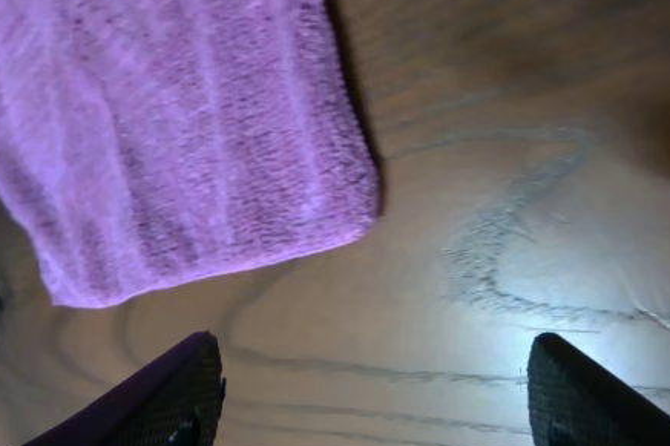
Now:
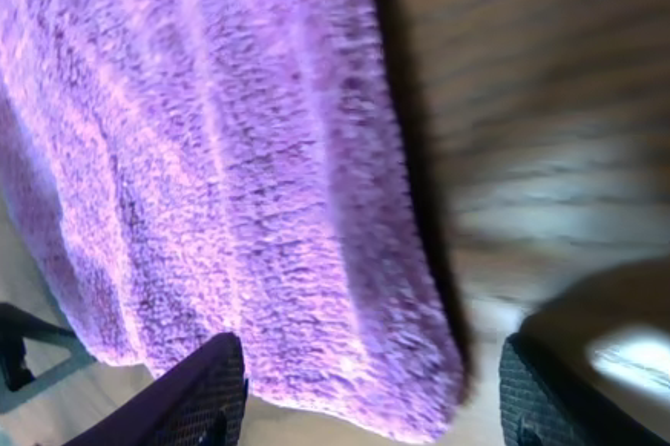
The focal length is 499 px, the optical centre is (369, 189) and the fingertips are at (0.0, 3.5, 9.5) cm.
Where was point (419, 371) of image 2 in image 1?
[352, 178]
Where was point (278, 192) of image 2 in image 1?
[256, 98]
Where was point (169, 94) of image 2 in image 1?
[173, 49]
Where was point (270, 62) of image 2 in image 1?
[251, 12]
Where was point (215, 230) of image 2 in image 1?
[205, 146]
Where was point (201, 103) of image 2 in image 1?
[197, 52]
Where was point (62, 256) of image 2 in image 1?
[50, 222]
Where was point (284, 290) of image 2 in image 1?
[259, 169]
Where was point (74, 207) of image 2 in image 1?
[73, 165]
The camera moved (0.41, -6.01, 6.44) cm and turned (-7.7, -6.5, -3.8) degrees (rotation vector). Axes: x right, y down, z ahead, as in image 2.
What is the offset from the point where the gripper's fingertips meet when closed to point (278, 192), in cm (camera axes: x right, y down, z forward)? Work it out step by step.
In image 1: (256, 98)
Lens distortion: small
Without the rotation = (256, 98) rotated by (7.7, 6.5, 3.8) degrees = (320, 23)
Parallax in y = 23 - 192 = -169 px
Pixels from centre = 23 - 189 = -166 px
Depth = (focal length * move down - pixels from centre * move ahead) / parallax = (499 * (-6.01) - (-166) * 6.44) / (-169) = (-2998.99 - (-1069.04)) / (-169) = -1929.95 / (-169) = 11.4 cm
Right of the camera = (x - centre x) * depth / focal length = (278 - 369) * 11.4 / 499 = -2.1 cm
Down from the camera = (y - centre y) * depth / focal length = (192 - 189) * 11.4 / 499 = 0.1 cm
From the fingertips = (right, down, depth) - fingertips = (-2.1, 0.1, 11.4) - (0.0, 3.5, 9.5) = (-2.1, -3.4, 1.9) cm
Between the fingers? no
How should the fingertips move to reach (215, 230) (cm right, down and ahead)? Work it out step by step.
In image 1: (205, 146)
Lens distortion: small
Without the rotation = (205, 146) rotated by (7.7, 6.5, 3.8) degrees = (268, 71)
Parallax in y = 71 - 230 = -159 px
Pixels from centre = 71 - 189 = -118 px
Depth = (focal length * move down - pixels from centre * move ahead) / parallax = (499 * (-6.01) - (-118) * 6.44) / (-159) = (-2998.99 - (-759.92)) / (-159) = -2239.07 / (-159) = 14.1 cm
Right of the camera = (x - centre x) * depth / focal length = (215 - 369) * 14.1 / 499 = -4.4 cm
Down from the camera = (y - centre y) * depth / focal length = (230 - 189) * 14.1 / 499 = 1.2 cm
From the fingertips = (right, down, depth) - fingertips = (-4.4, 1.2, 14.1) - (0.0, 3.5, 9.5) = (-4.4, -2.3, 4.6) cm
Between the fingers? no
